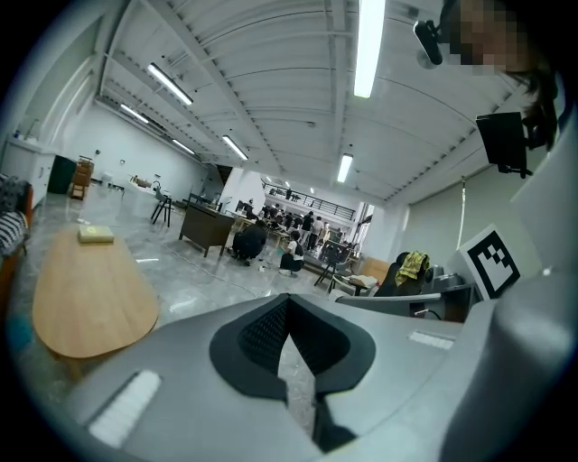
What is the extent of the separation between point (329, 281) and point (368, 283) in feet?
2.891

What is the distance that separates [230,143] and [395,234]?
478.8 cm

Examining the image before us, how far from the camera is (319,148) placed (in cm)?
273.7

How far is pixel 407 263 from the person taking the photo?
3.515ft

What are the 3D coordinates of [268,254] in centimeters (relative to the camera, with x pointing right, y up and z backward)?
(-51.9, -74.8, -359.1)

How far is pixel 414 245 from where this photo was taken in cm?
215.5

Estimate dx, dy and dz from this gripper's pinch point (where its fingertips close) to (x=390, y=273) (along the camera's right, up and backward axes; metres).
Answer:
(1.110, -0.459, -1.132)

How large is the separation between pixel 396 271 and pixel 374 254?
2.679m

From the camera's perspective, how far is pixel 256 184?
454.2cm

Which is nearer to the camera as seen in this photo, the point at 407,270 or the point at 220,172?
the point at 407,270

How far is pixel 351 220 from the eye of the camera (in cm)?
413.1

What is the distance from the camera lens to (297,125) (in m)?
2.276

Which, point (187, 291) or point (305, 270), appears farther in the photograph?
point (305, 270)

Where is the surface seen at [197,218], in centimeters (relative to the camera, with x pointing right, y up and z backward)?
(-153.2, 13.9, -206.1)

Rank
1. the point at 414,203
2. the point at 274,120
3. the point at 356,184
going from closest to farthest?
1. the point at 274,120
2. the point at 414,203
3. the point at 356,184

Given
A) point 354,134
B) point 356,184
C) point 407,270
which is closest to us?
point 407,270

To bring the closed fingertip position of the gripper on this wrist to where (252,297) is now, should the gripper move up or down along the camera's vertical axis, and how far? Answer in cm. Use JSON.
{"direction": "down", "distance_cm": 77.2}

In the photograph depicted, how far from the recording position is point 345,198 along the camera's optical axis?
164.33 inches

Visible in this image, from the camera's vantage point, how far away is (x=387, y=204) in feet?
12.022

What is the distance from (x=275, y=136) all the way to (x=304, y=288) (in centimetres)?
334.1

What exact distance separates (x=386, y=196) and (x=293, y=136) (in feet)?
10.242

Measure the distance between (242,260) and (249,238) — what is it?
0.494 meters

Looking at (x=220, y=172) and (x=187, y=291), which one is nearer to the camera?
(x=187, y=291)

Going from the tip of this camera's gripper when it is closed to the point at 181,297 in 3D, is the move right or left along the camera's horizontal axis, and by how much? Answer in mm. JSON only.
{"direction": "left", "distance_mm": 944}

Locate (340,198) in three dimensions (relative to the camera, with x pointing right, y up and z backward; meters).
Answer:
(1.671, 0.936, -4.186)

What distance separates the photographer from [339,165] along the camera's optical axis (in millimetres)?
2821

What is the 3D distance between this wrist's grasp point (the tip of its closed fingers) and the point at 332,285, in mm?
2732
